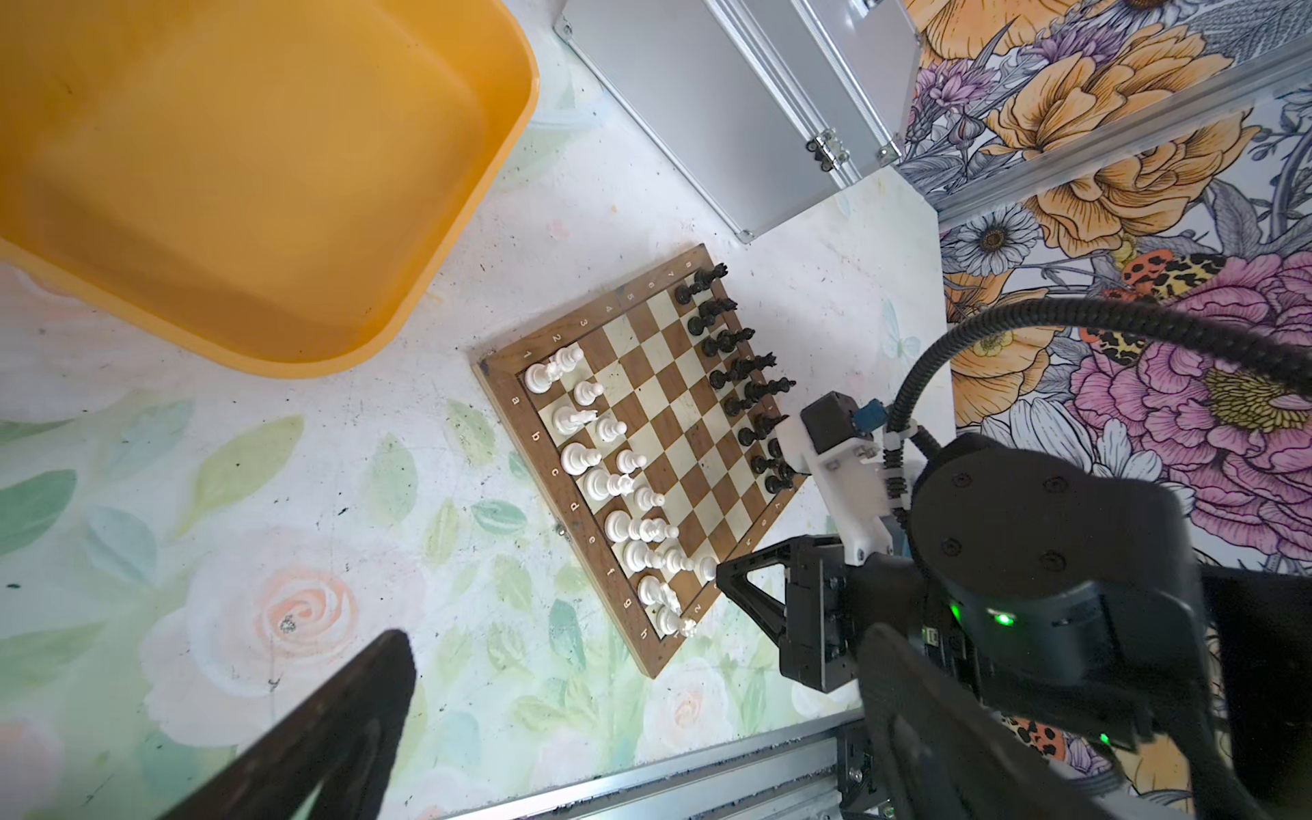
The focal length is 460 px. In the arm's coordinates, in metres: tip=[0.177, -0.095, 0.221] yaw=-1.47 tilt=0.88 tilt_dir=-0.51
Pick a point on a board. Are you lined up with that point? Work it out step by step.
Board: at (639, 348)
Going straight down, the gripper lands at: (422, 560)
Error right in the picture ≈ 0.141 m
Error up in the picture ≈ 0.140 m
Picture right, in the arm's axes = (cos(yaw), sin(yaw)) = (cos(-1.47), sin(-1.47)) = (0.101, -0.995)
Picture up, in the arm's axes = (-sin(yaw), cos(yaw)) = (0.995, 0.101)
Move = error right × picture right + error up × picture up = 0.141 × (0.101, -0.995) + 0.140 × (0.995, 0.101) = (0.154, -0.126) m
Goal = tip + move = (0.177, -0.095) + (0.154, -0.126) = (0.331, -0.221) m
Length of the move = √(0.154² + (-0.126)²) = 0.199 m
Lined up (within 0.02 m)? 0.199 ≥ 0.02, so no
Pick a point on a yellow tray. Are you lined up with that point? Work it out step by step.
Yellow tray: at (253, 158)
Going straight down, the gripper lands at: (422, 560)
Error right in the picture ≈ -0.103 m
Error up in the picture ≈ 0.196 m
Picture right, in the arm's axes = (cos(yaw), sin(yaw)) = (cos(-1.47), sin(-1.47)) = (0.101, -0.995)
Picture up, in the arm's axes = (-sin(yaw), cos(yaw)) = (0.995, 0.101)
Move = error right × picture right + error up × picture up = -0.103 × (0.101, -0.995) + 0.196 × (0.995, 0.101) = (0.185, 0.122) m
Goal = tip + move = (0.177, -0.095) + (0.185, 0.122) = (0.362, 0.027) m
Length of the move = √(0.185² + 0.122²) = 0.222 m
Lined up (within 0.02 m)? 0.222 ≥ 0.02, so no
